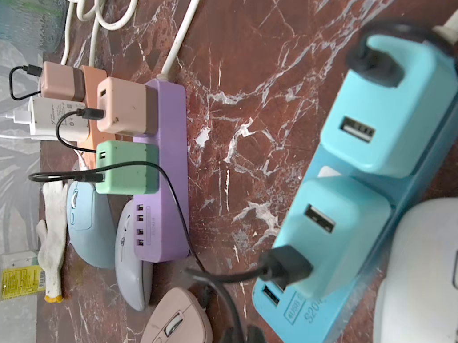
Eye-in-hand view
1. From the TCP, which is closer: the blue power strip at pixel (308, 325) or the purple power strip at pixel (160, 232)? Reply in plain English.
Comparing distances from the fingertips to the blue power strip at pixel (308, 325) and to the purple power strip at pixel (160, 232), the shorter one belongs to the blue power strip.
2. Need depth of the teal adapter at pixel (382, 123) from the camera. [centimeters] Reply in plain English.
The teal adapter at pixel (382, 123) sits 9.8 centimeters from the camera.
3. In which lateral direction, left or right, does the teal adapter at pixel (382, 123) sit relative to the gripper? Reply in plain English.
To reach the teal adapter at pixel (382, 123), the hand has to go right.
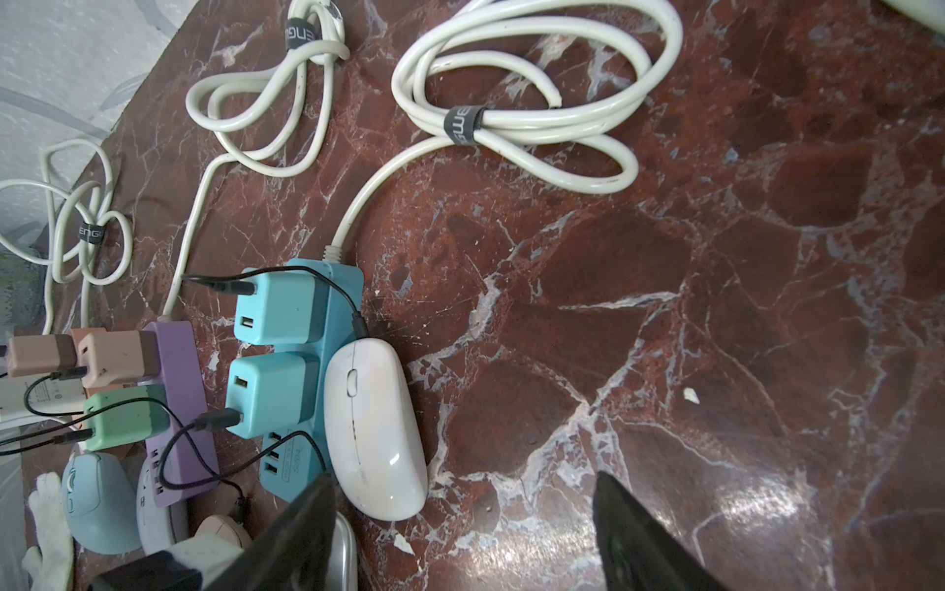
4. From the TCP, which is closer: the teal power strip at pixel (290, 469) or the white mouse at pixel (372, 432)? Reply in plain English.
Comparing distances from the fingertips to the teal power strip at pixel (290, 469) and to the white mouse at pixel (372, 432), the shorter one belongs to the white mouse.
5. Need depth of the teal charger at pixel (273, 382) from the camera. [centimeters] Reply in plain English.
The teal charger at pixel (273, 382) sits 19.9 centimeters from the camera.
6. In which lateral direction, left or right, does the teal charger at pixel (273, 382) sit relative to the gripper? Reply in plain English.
To reach the teal charger at pixel (273, 382), the hand has to go left.
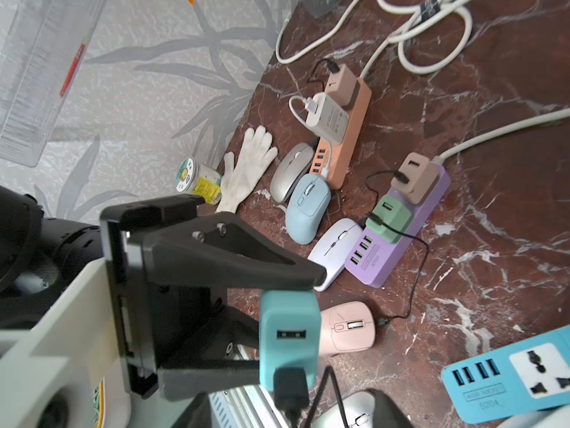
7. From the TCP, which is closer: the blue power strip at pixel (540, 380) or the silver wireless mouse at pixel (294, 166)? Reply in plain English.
Comparing distances from the fingertips to the blue power strip at pixel (540, 380) and to the silver wireless mouse at pixel (294, 166), the shorter one belongs to the blue power strip.
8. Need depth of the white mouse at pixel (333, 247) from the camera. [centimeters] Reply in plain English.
The white mouse at pixel (333, 247) sits 40.3 centimeters from the camera.
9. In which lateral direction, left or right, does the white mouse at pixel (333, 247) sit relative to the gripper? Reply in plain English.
To reach the white mouse at pixel (333, 247), the hand has to go right.
